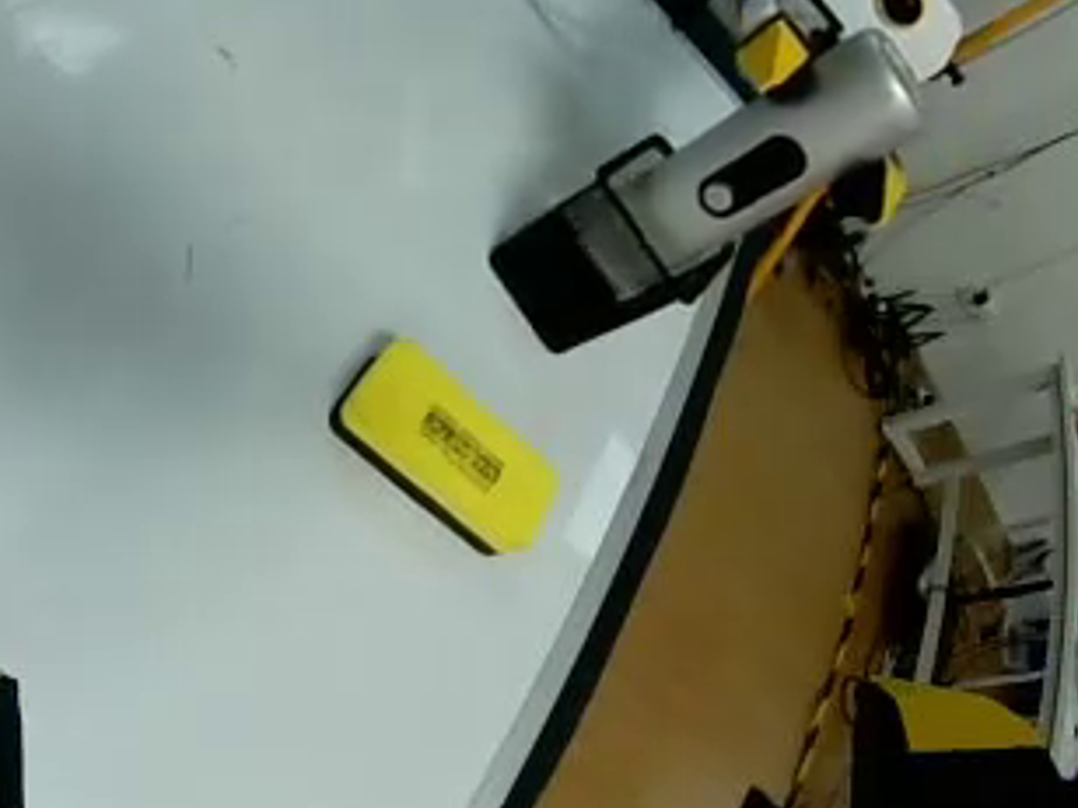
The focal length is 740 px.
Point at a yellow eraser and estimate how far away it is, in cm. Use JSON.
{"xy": [407, 417], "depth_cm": 32.8}
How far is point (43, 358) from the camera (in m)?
0.271
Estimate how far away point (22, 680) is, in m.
0.229
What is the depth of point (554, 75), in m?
0.503
